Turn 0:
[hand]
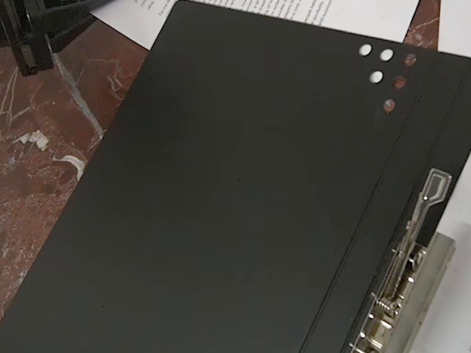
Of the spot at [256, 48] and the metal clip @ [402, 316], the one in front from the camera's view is the metal clip @ [402, 316].
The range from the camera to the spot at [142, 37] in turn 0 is 419 mm.
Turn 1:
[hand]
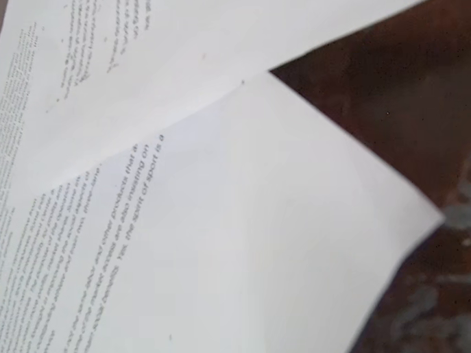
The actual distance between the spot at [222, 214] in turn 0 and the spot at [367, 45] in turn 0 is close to 137 mm.
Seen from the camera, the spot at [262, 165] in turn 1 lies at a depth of 114 mm.
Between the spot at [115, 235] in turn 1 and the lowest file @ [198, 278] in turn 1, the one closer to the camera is the lowest file @ [198, 278] in turn 1.
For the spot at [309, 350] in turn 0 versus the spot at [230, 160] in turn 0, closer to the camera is the spot at [309, 350] in turn 0.
